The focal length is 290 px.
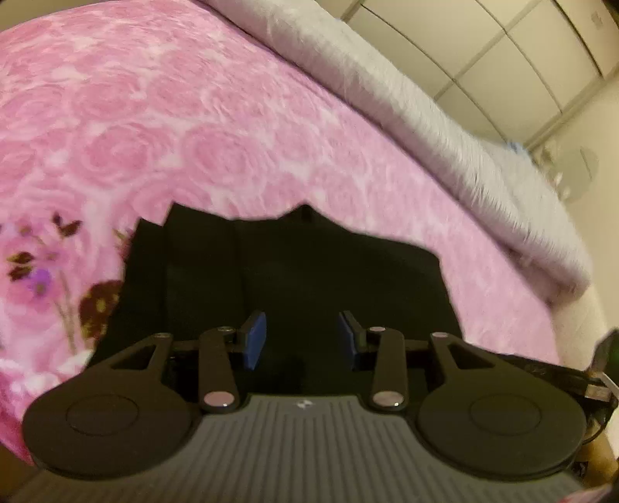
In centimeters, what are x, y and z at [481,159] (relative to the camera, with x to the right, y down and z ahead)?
(51.8, -25.0, 70.1)

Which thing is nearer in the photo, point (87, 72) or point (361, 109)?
point (87, 72)

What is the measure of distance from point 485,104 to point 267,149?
2.015 meters

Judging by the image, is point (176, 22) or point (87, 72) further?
point (176, 22)

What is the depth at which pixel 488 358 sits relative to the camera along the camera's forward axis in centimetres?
7.1

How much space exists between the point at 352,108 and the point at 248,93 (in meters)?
0.292

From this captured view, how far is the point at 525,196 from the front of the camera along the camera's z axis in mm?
759

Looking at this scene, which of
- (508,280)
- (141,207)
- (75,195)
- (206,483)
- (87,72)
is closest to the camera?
(206,483)

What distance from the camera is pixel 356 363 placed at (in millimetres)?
98

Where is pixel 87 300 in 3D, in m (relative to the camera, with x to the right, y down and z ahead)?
(-0.145, 0.037, 0.153)

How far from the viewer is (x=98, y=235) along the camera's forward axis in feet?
0.606

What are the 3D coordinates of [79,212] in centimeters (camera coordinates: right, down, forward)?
(-18.4, -2.7, 18.5)

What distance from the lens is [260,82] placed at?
493 millimetres

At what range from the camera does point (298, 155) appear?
42.5cm

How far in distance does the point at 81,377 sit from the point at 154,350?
1.18 inches

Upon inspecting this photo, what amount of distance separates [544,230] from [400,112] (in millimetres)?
624

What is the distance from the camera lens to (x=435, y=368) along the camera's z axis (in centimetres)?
7.6

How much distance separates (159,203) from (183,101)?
0.206 meters

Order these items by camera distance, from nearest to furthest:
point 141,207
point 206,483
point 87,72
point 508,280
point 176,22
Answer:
point 206,483 < point 141,207 < point 87,72 < point 176,22 < point 508,280

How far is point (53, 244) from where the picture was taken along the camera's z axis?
0.155 m

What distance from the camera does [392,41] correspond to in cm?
151.3

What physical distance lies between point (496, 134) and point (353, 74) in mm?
1801

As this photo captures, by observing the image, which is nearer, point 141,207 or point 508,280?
point 141,207
